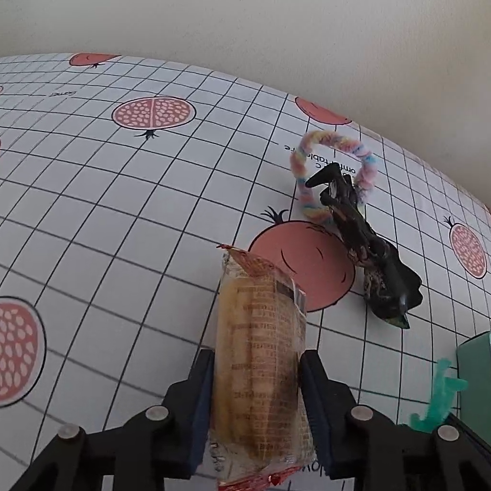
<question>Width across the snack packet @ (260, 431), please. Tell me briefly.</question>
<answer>The physical width of the snack packet @ (260, 431) comes out to 1.2 inches.</answer>
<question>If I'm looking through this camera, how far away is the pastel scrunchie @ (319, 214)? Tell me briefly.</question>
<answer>In this image, the depth of the pastel scrunchie @ (319, 214) is roughly 7.5 inches.</answer>
